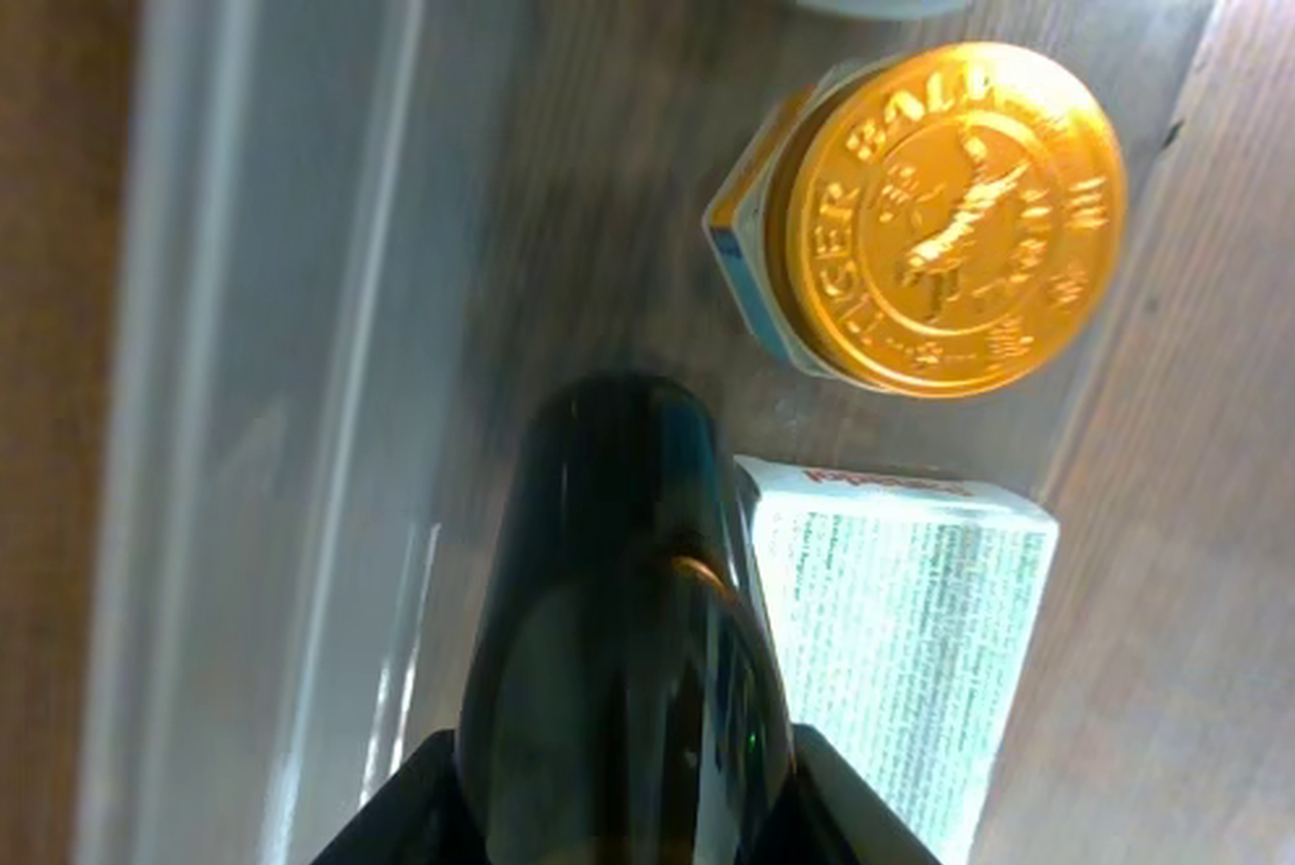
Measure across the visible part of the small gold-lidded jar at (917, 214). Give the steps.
Physical size: about 3.7 cm
Endpoints: (889, 63), (952, 397)
Apparent size = sqrt((952 - 889)^2 + (397 - 63)^2) = 340 px
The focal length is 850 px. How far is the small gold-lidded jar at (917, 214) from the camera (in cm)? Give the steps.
Distance from the camera = focal length * physical size / apparent size = 850 * 3.7 / 340 = 9.2 cm
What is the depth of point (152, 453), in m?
0.154
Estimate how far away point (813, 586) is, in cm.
13.4
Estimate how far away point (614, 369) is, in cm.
15.3
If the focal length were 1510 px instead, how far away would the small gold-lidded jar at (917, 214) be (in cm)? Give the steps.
Distance from the camera = focal length * physical size / apparent size = 1510 * 3.7 / 340 = 16.4 cm
